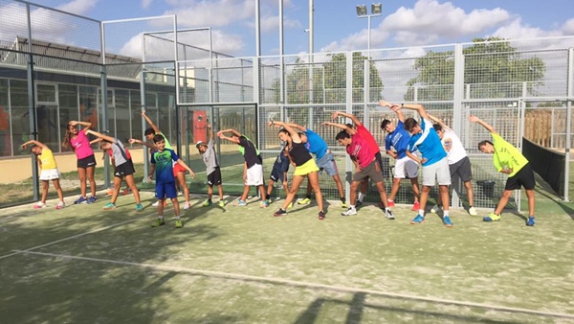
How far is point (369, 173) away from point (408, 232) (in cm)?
153

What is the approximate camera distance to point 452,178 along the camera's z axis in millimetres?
8719

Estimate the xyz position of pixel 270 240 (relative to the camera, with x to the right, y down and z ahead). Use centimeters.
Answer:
(-25, 118, 676)

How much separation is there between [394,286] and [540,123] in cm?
1863

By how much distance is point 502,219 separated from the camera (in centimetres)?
786

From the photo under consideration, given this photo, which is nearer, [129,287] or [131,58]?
[129,287]

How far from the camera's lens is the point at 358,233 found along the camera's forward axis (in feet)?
23.3

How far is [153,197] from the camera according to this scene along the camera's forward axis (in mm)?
10711

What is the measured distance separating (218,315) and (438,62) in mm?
6953

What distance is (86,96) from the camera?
1938 centimetres

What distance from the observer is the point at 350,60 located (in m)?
9.44

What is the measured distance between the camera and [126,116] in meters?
21.8

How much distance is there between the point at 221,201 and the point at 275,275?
462 centimetres

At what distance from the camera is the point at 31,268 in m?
5.54

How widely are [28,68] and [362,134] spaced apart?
7.38 meters

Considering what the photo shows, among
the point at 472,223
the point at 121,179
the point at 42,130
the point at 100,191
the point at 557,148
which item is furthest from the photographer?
the point at 557,148

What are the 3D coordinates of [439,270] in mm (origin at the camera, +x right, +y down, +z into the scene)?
(1783, 1269, 5227)

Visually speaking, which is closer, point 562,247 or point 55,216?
point 562,247

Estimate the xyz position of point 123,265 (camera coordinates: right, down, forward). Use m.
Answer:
(-2.05, 1.29, 5.61)

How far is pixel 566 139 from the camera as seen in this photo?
9312 millimetres

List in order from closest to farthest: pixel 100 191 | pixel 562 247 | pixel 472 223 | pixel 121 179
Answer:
pixel 562 247, pixel 472 223, pixel 121 179, pixel 100 191

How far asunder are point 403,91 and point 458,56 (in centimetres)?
121

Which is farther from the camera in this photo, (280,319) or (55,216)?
(55,216)
